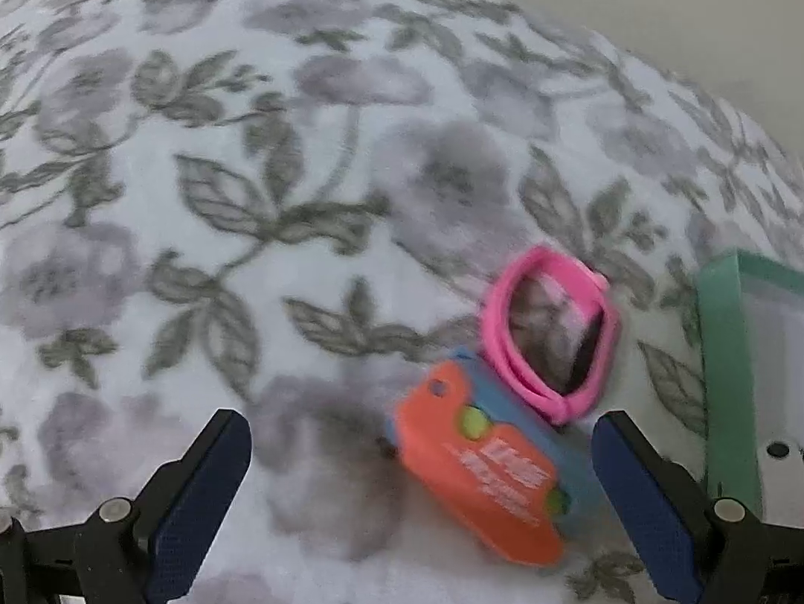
From this view, does the pink watch appear narrower than 9.3 cm?
a: No
b: Yes
b

Which horizontal direction does the pink watch take toward the teal-rimmed box at column 732, row 284 in this image, right or left?
a: left
b: right
b

